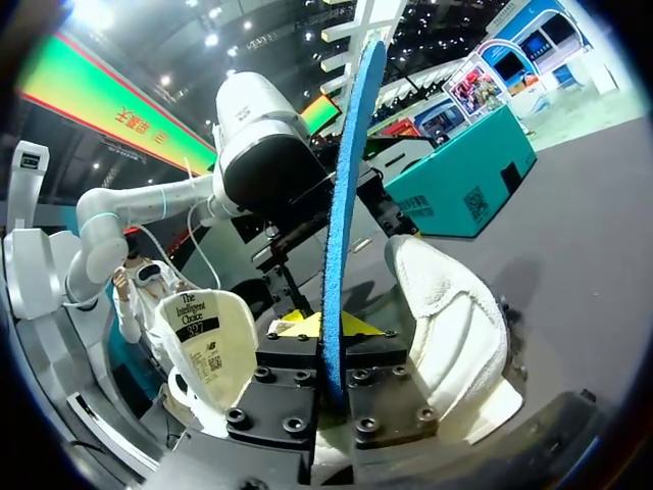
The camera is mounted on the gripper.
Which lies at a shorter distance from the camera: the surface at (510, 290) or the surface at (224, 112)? The surface at (510, 290)
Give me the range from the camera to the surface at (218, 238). Approximately 2.500 metres
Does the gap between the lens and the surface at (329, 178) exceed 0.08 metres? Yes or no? Yes
